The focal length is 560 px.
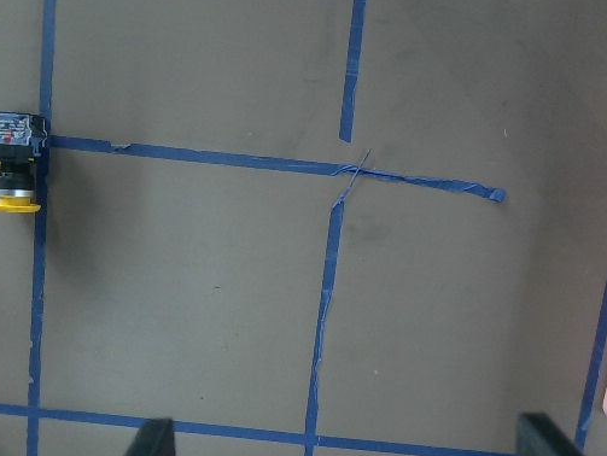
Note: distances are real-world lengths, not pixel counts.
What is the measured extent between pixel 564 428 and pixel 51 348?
44.6 centimetres

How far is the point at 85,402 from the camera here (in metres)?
0.483

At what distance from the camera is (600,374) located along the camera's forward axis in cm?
47.7

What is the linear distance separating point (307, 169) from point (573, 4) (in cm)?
24.2

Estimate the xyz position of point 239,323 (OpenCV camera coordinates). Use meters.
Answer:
(-0.054, 0.081, 0.472)

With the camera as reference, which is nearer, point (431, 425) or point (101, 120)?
point (101, 120)

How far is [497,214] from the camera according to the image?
458 millimetres

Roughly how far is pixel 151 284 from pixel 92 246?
0.058m

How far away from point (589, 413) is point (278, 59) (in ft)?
1.303

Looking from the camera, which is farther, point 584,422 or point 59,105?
point 584,422

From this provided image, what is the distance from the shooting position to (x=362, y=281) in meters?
0.466

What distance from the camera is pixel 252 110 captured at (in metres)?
0.446

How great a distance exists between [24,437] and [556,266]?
479 mm

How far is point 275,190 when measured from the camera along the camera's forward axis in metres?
0.455

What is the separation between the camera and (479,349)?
474 mm

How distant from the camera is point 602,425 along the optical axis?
0.484 metres

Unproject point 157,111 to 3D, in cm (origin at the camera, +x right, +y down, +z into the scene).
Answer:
(-11.7, -9.3, 44.7)

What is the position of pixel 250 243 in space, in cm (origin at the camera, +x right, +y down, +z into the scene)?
(-4.4, 1.2, 46.2)

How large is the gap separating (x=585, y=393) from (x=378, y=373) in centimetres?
17.9

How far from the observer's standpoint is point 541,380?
47.8 cm
